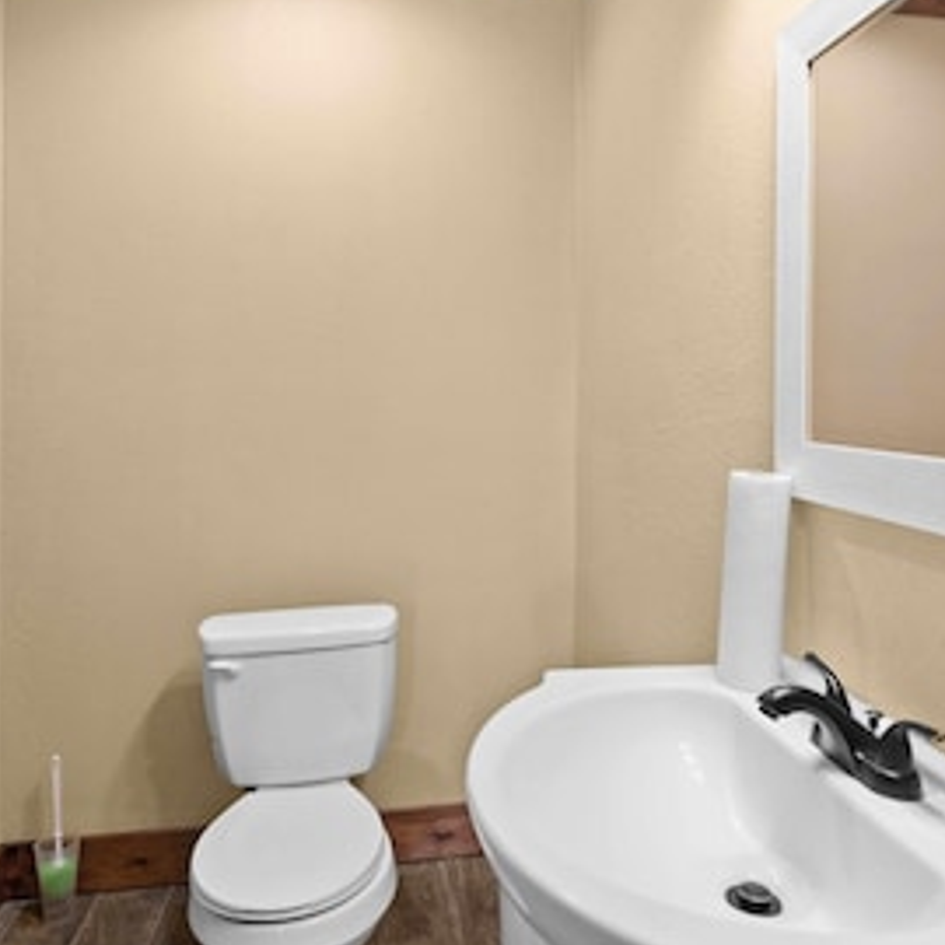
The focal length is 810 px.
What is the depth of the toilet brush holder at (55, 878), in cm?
206.1
